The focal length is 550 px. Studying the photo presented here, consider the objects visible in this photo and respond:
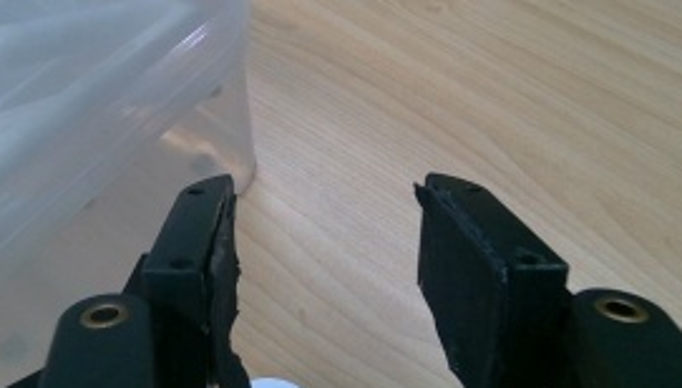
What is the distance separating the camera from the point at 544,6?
340 mm

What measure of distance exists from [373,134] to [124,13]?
159 millimetres

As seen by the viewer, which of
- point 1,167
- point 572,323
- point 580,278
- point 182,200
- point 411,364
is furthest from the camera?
point 580,278

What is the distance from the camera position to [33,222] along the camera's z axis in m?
0.15

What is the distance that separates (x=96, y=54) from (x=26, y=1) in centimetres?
2.4

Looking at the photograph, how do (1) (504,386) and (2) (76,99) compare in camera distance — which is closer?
(1) (504,386)

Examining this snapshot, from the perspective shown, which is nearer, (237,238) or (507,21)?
(237,238)

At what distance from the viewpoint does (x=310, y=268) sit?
0.25 m

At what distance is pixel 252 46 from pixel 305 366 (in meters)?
0.18

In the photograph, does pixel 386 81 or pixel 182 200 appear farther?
pixel 386 81

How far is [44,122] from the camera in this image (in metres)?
0.14

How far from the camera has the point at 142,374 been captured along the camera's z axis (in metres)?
0.06

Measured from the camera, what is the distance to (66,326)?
6.3 centimetres

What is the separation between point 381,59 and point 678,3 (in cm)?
18.4

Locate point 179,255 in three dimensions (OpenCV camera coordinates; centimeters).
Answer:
(-2.3, 0.9, 7.5)

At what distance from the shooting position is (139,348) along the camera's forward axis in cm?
6.1

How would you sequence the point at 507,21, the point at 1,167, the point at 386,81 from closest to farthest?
1. the point at 1,167
2. the point at 386,81
3. the point at 507,21

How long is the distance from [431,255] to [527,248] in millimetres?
23

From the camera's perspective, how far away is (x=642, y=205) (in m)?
0.28

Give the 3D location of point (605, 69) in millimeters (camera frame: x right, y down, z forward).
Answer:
(145, -69, 317)

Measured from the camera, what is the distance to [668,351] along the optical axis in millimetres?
64

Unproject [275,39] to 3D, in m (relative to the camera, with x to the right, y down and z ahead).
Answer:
(-0.039, -0.092, 0.320)

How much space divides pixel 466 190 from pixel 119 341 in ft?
0.20
